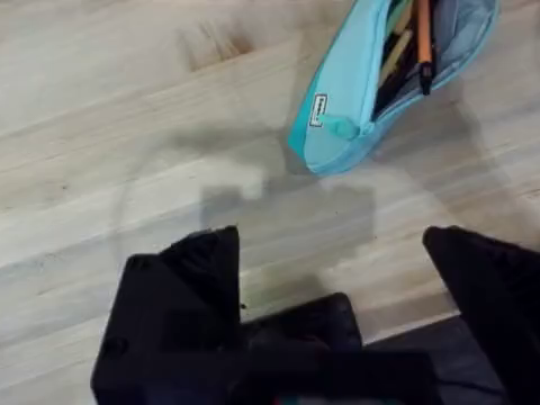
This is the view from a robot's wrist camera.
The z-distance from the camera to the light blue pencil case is 0.391 m.
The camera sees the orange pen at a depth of 0.388 m.
